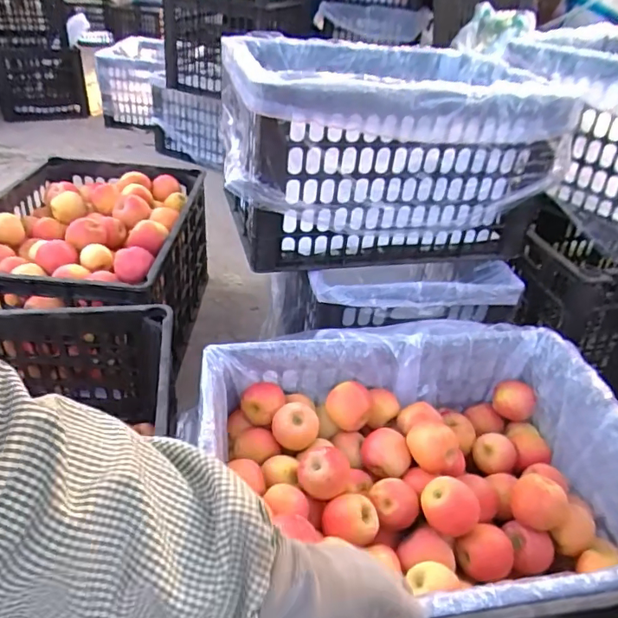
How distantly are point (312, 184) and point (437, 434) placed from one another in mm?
382

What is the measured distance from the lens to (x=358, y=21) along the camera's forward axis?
5.956 ft

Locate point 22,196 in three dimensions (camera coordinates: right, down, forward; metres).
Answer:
(-0.558, -0.219, 0.992)

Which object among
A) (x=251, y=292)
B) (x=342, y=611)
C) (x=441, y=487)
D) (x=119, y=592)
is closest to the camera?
(x=119, y=592)

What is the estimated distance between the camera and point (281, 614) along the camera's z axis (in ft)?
0.91

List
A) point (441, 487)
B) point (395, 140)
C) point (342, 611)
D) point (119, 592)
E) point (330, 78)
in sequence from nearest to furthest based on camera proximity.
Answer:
point (119, 592), point (342, 611), point (441, 487), point (330, 78), point (395, 140)

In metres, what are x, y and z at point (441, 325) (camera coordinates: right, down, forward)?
(0.194, 0.023, 0.741)

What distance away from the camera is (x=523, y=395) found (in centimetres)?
72.2

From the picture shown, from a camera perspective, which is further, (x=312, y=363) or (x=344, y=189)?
(x=344, y=189)

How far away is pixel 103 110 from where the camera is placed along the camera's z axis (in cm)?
212.8

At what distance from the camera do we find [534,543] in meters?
0.55

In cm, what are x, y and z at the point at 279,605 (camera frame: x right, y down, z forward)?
(-1.6, 16.2, 27.9)

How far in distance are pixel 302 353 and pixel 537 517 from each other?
1.063 ft

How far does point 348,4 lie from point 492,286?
5.018 ft

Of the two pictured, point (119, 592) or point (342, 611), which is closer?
point (119, 592)

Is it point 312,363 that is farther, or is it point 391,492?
point 312,363

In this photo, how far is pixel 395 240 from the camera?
0.82 m

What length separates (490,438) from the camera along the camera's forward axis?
65.6 centimetres

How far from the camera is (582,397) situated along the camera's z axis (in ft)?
2.11

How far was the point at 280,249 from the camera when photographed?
0.79 metres

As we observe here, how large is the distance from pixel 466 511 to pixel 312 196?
1.500 feet

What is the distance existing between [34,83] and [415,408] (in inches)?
85.56

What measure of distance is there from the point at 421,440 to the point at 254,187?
0.39 metres
